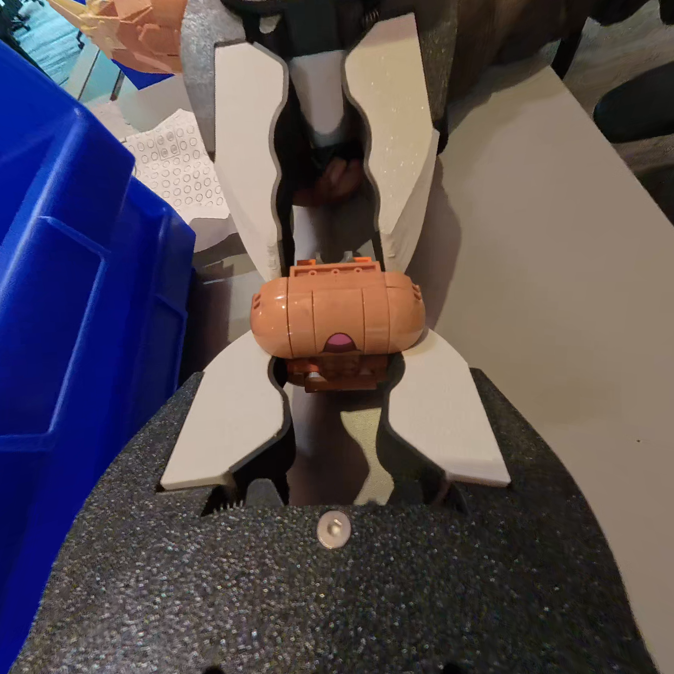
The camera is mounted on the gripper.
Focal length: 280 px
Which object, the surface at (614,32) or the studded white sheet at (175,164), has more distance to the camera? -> surface at (614,32)
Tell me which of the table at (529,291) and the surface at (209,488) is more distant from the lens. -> table at (529,291)
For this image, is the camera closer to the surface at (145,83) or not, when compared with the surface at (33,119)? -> No.
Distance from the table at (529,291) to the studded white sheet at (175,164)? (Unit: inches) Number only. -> 10.2
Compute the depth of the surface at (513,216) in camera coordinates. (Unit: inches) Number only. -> 6.7
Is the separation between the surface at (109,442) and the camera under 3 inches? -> No.
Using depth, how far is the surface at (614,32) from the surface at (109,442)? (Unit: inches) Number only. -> 88.4
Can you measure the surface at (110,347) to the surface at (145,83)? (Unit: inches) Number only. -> 26.1
